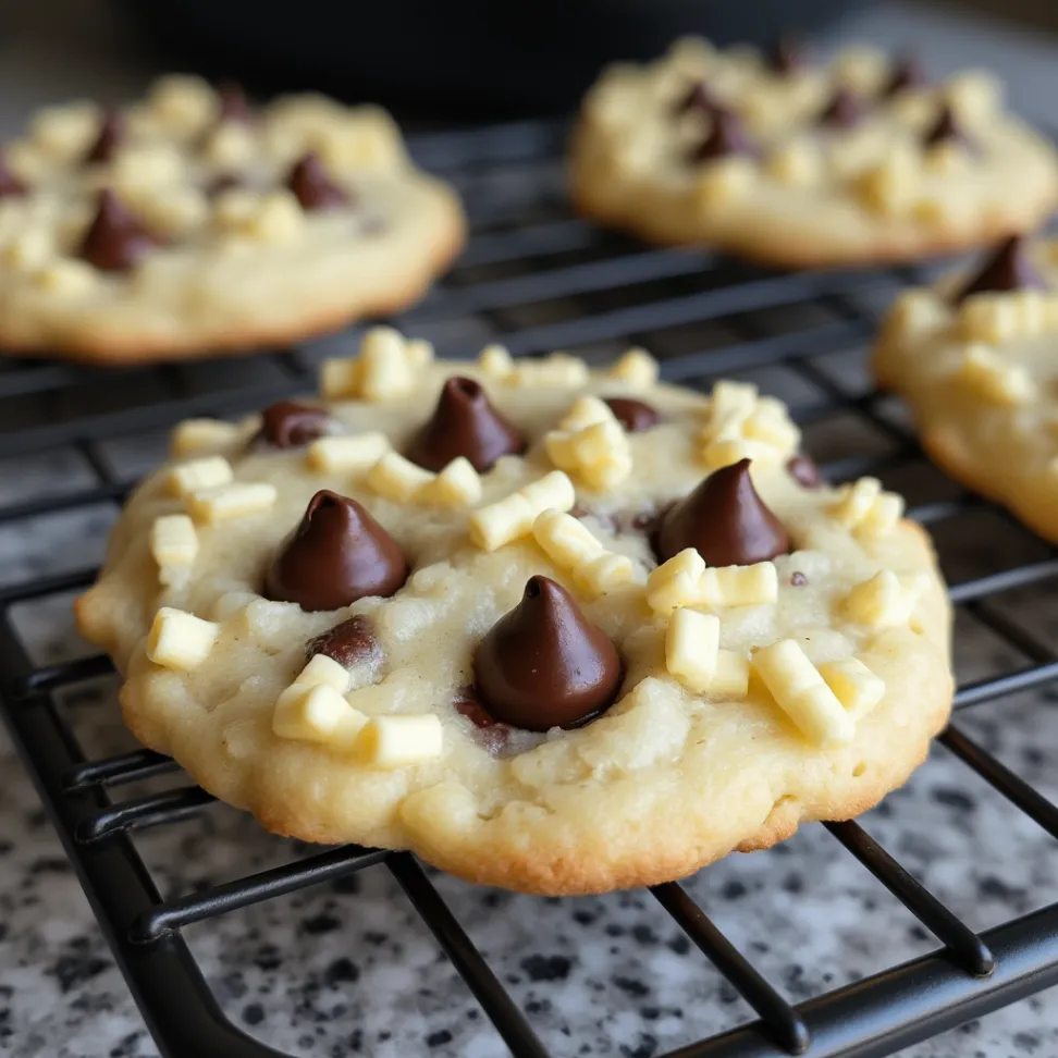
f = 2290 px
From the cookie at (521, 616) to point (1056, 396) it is 8 centimetres.
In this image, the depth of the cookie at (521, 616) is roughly 19 centimetres.
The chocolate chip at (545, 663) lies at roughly 19 centimetres from the camera.
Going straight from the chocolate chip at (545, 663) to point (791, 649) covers 2 centimetres.
